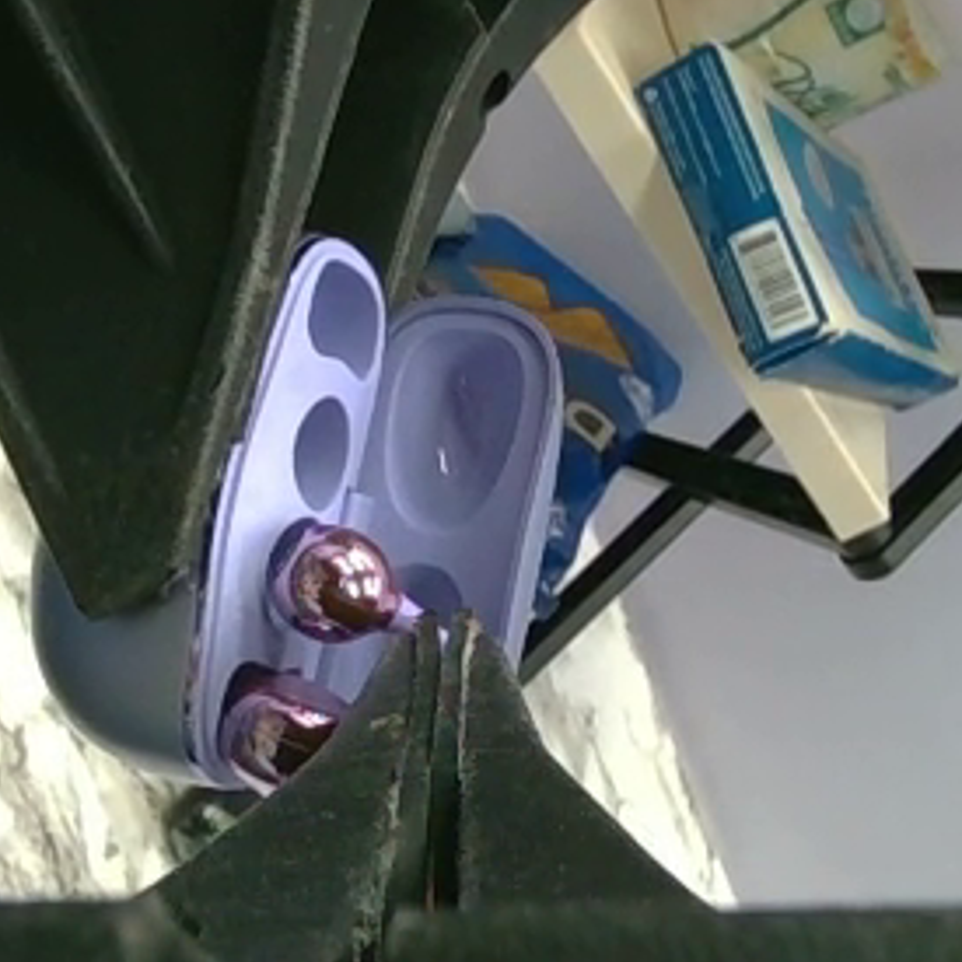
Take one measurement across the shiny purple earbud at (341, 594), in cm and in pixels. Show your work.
Physical size ≈ 1.2 cm
Opposite edges: (318, 641), (368, 541)
Size in the image = √((368 - 318)² + (641 - 541)²) = 112 px
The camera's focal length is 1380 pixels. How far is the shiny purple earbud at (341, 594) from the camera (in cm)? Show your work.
Depth = focal length × physical size / size in the image = 1380 × 1.2 / 112 = 14.8 cm
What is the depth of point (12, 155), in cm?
14.8
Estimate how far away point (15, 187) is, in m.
0.147
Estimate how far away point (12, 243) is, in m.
0.147
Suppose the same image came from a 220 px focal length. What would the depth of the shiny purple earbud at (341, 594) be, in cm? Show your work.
Depth = focal length × physical size / size in the image = 220 × 1.2 / 112 = 2.4 cm
